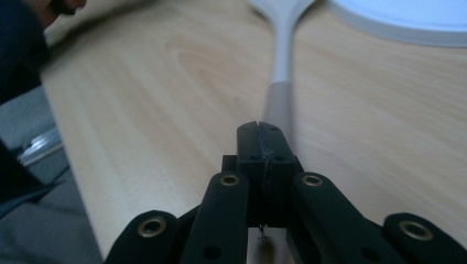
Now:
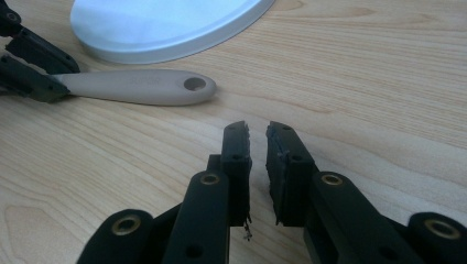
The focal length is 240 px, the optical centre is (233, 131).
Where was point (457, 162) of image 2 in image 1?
out of view
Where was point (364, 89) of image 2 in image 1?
out of view
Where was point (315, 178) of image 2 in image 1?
on the gripper
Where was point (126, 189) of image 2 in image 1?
[437, 165]
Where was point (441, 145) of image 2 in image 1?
out of view
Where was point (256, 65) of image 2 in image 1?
out of view
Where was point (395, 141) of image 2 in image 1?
out of view
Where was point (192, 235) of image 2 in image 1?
on the gripper
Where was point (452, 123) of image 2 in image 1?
out of view
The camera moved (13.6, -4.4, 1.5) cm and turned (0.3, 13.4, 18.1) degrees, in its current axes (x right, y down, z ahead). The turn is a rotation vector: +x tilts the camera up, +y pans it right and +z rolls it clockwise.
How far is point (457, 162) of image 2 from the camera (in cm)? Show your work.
In image 1: out of view, so can't triangulate
Depth by eye ≈ 10.8 cm
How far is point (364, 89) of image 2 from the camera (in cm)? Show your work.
In image 1: out of view, so can't triangulate
Depth by eye ≈ 13.7 cm
